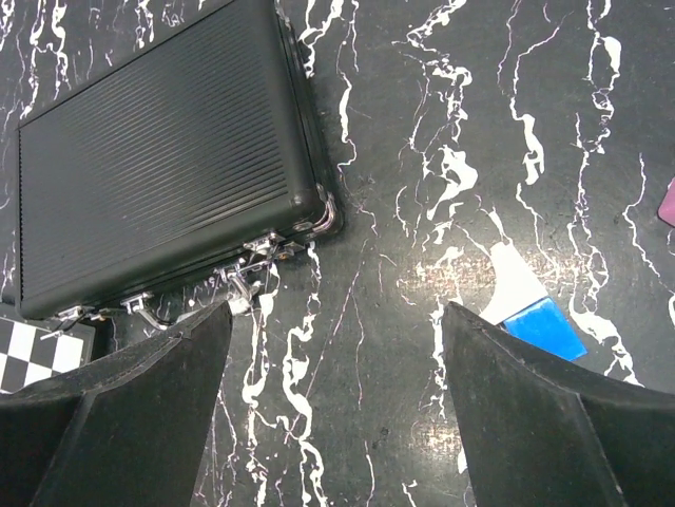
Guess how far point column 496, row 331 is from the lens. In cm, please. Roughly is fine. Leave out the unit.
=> 11
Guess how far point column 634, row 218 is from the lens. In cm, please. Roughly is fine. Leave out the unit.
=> 27
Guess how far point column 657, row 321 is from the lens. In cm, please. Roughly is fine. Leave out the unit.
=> 26
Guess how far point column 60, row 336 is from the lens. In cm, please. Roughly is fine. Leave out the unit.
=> 41
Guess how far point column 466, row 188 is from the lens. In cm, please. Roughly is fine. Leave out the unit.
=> 31
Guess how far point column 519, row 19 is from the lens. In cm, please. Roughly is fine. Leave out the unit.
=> 31
